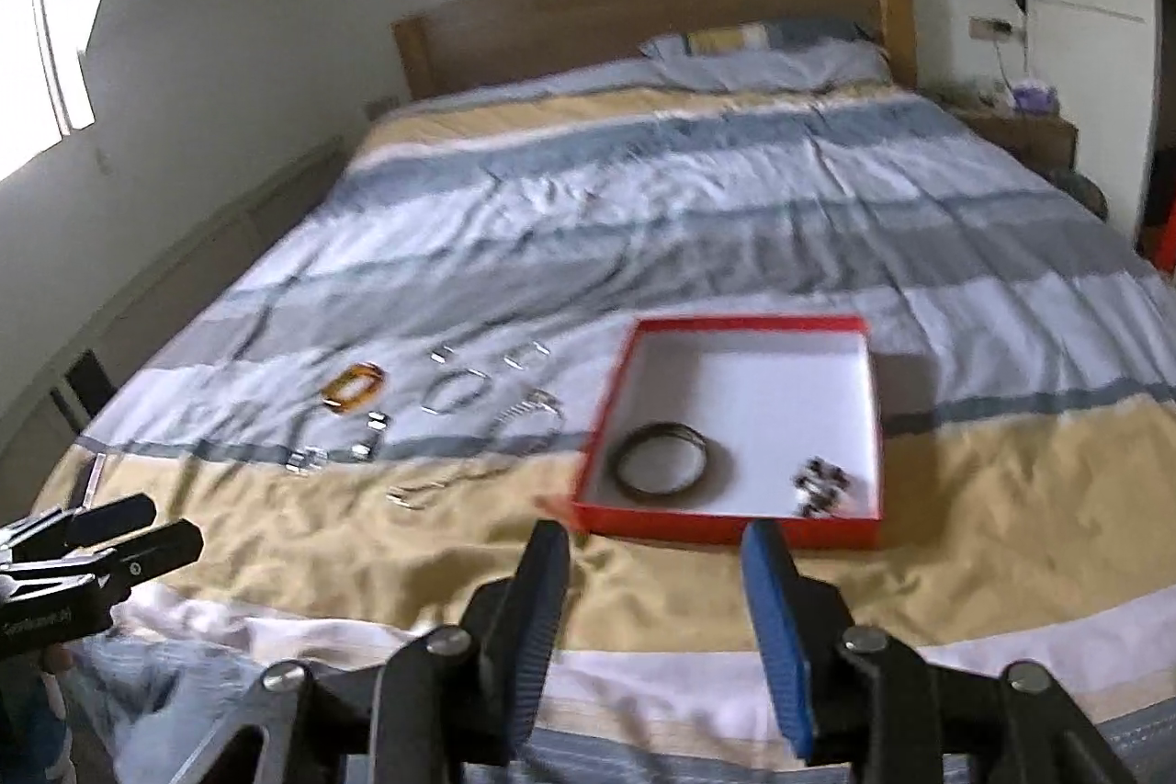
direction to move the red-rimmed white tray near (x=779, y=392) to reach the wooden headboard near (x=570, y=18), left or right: left
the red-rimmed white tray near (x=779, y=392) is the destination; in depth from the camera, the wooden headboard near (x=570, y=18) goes closer
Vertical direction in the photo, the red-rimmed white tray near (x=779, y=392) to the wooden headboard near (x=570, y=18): up.
